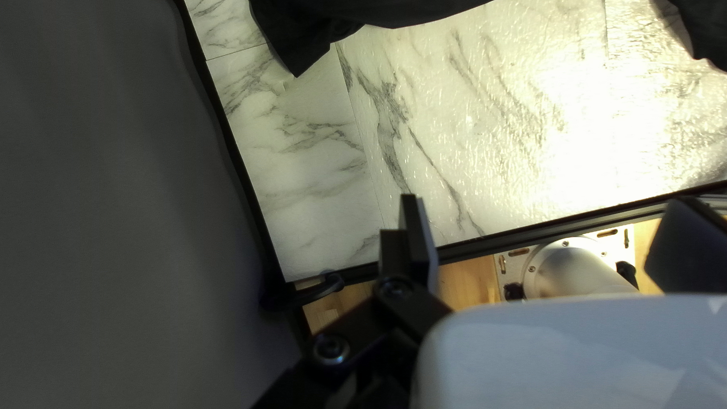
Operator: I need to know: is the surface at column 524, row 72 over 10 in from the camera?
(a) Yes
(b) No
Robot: a
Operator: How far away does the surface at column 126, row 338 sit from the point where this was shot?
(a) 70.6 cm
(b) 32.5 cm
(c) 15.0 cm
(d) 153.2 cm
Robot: b
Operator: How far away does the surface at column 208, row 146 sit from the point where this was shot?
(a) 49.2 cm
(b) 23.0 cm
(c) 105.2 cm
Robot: a
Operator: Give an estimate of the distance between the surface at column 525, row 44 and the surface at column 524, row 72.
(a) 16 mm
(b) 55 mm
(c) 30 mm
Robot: c
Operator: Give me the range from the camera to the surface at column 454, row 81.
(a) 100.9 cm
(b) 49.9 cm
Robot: b
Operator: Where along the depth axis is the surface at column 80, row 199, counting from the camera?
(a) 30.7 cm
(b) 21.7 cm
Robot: a
